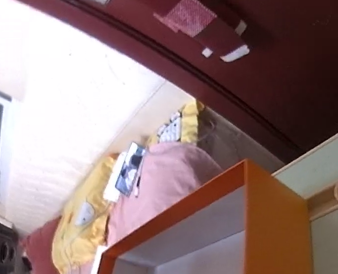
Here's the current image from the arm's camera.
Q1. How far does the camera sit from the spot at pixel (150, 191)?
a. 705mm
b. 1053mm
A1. a

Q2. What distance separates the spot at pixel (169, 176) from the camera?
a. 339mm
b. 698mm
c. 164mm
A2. b

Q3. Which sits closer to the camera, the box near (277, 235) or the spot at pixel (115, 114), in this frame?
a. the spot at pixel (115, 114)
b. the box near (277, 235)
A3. b

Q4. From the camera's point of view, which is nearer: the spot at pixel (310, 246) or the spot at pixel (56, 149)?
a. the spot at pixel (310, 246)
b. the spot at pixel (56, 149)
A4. a

